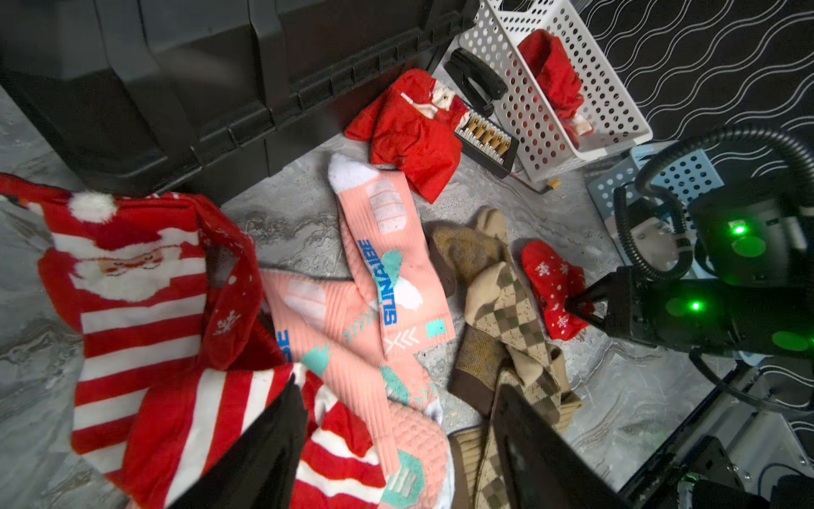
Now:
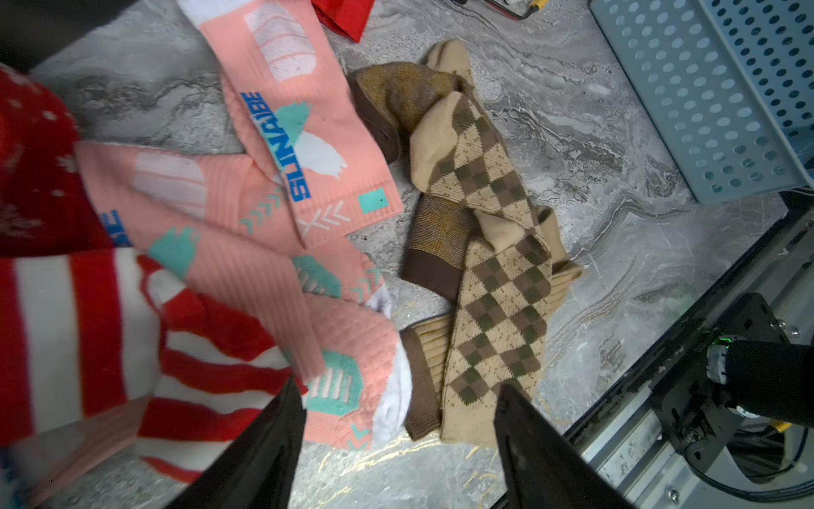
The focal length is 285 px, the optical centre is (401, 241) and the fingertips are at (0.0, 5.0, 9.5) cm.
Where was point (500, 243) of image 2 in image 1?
[527, 378]
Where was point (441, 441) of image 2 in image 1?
out of view
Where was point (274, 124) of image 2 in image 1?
[382, 270]
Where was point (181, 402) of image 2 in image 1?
[305, 484]
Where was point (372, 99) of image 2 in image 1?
[440, 250]
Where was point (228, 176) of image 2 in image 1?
[341, 298]
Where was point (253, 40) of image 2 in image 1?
[369, 203]
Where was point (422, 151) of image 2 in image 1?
[477, 300]
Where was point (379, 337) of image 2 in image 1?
[437, 444]
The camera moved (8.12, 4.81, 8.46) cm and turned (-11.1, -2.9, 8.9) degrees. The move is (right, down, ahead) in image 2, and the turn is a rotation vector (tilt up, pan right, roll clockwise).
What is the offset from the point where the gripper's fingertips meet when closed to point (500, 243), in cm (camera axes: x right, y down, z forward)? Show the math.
Match in image 1: (527, 378)
Lens distortion: small, but non-square pixels can throw off triangulation
Depth by eye ≈ 20.1 cm
Right of the camera = (x − centre x) × depth ÷ focal length = (500 − 401) × 20.1 ÷ 285 = 7.0 cm
Down from the camera = (y − centre y) × depth ÷ focal length = (243 − 241) × 20.1 ÷ 285 = 0.1 cm
Offset = (right, down, depth) − fingertips = (7.0, 0.1, 20.1) − (0.0, 5.0, 9.5) = (7.0, -4.9, 10.6) cm
Between the fingers? no
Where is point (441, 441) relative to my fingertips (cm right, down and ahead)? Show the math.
Match in image 1: out of view, so can't triangulate
Depth by eye ≈ 20.4 cm
Right of the camera ≈ 2.9 cm
Down from the camera ≈ 13.4 cm
Offset = (right, down, depth) − fingertips = (2.9, 13.4, 20.4) − (0.0, 5.0, 9.5) = (2.9, 8.4, 10.9) cm
Between the fingers? no
